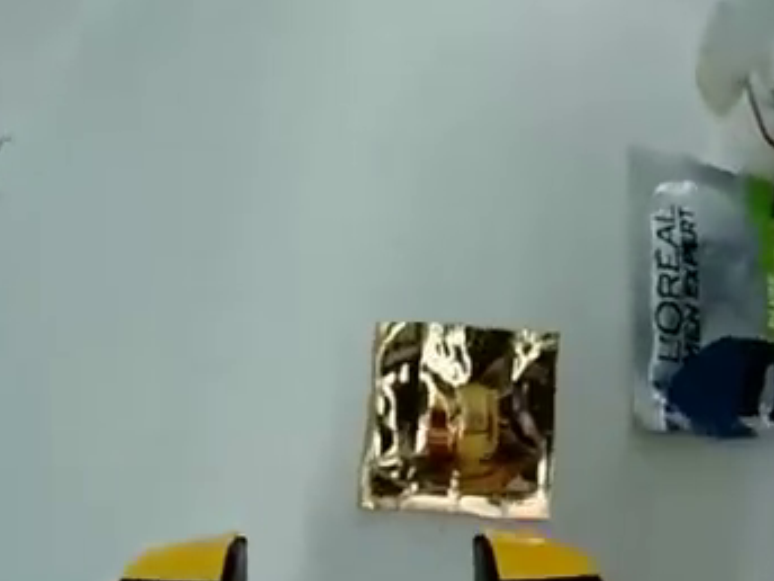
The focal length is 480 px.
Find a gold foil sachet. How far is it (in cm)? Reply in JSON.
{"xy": [462, 399], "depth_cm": 15.4}
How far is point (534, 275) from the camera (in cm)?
16.0
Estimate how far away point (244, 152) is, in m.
0.19
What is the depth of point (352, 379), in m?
0.16
